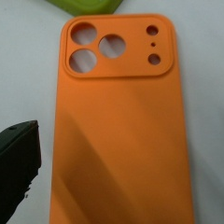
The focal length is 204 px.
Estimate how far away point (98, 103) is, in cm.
11.7
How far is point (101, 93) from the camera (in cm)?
11.9
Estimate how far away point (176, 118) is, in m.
0.113
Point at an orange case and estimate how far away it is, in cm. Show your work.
Location: (121, 130)
Edges: (55, 118), (184, 118)
Size in pixels = 184 - 55 = 129 px
Physical size ≈ 7.3 cm
Distance from the camera = focal length · physical size / size in pixels = 204 · 7.3 / 129 = 11.5 cm
